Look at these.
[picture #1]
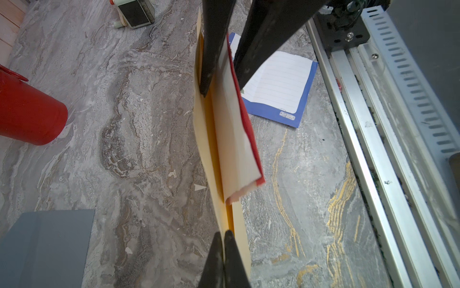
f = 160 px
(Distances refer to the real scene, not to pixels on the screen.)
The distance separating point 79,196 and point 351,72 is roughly 0.480 meters.
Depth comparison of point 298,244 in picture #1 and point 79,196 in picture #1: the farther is point 79,196 in picture #1.
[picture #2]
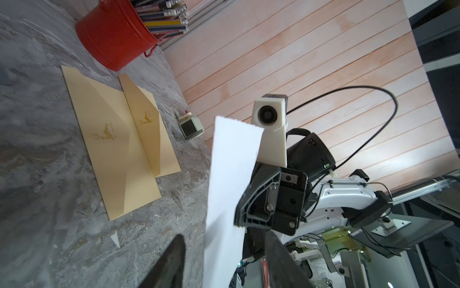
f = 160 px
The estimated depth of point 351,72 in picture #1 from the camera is 0.260 meters.
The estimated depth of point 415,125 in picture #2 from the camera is 0.655 meters.
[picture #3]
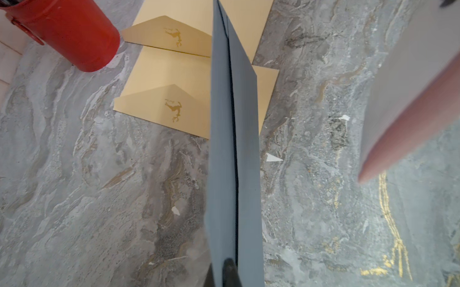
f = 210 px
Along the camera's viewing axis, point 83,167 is 0.289 meters out.
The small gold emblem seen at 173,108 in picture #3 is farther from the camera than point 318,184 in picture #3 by 0.060 meters.
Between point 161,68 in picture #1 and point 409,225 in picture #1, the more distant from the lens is point 161,68 in picture #1.
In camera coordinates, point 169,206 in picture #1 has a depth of 0.240 meters.
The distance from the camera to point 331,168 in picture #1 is 0.224 meters.
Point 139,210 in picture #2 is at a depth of 0.255 meters.
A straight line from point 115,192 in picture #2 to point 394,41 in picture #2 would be 1.006 meters long.
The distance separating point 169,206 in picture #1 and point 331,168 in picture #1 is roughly 0.238 meters.
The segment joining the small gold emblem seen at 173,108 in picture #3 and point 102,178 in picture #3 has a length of 0.132 meters.
